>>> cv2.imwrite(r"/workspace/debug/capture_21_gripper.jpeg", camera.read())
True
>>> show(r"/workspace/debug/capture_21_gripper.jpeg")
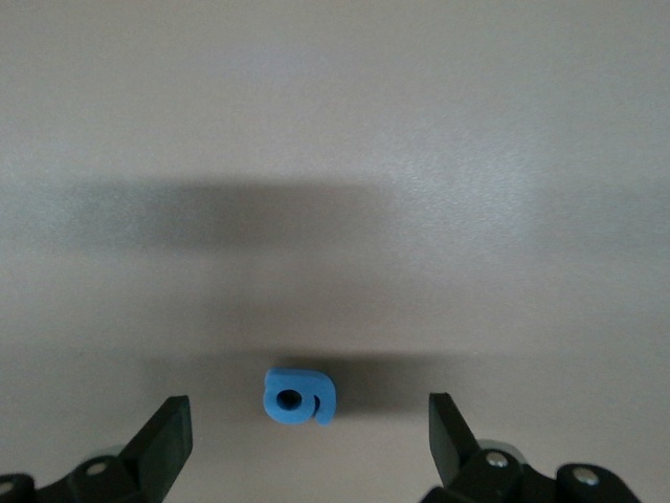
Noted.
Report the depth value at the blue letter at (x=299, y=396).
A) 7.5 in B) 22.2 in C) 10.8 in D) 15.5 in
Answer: A) 7.5 in
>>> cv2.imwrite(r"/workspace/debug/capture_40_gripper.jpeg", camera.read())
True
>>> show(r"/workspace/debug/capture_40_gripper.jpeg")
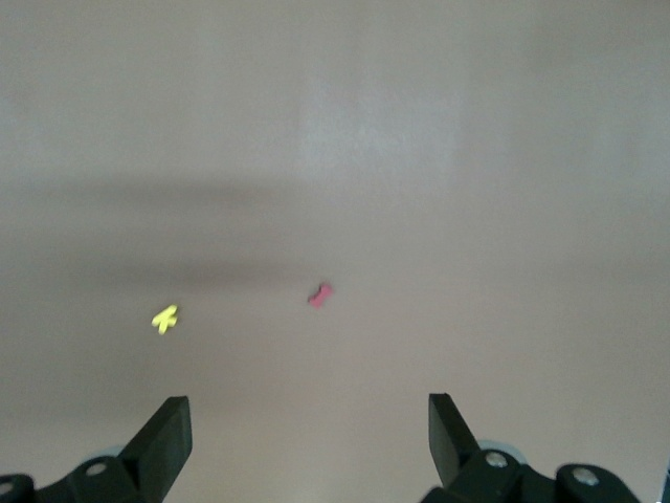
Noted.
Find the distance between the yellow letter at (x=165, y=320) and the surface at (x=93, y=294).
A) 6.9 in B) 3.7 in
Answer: B) 3.7 in
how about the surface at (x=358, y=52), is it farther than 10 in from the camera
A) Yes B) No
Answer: A) Yes
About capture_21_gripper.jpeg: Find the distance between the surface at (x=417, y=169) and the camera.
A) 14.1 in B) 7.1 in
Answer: B) 7.1 in
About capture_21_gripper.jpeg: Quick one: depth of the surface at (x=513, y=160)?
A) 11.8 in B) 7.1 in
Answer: B) 7.1 in
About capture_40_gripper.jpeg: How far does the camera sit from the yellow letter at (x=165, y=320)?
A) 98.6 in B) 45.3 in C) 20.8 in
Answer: C) 20.8 in
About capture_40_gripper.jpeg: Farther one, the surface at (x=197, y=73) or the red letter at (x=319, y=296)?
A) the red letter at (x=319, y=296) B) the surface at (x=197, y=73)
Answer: A) the red letter at (x=319, y=296)
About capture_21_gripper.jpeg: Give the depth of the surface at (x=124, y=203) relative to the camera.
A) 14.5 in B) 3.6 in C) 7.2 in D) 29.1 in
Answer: C) 7.2 in
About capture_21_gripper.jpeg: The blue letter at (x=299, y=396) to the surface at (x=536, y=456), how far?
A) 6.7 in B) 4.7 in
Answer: B) 4.7 in
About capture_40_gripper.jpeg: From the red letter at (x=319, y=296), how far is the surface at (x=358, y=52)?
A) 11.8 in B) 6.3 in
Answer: A) 11.8 in
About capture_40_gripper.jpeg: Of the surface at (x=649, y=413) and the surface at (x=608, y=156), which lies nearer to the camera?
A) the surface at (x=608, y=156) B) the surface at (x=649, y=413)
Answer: A) the surface at (x=608, y=156)
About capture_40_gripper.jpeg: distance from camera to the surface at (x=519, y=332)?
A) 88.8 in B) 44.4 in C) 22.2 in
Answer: C) 22.2 in
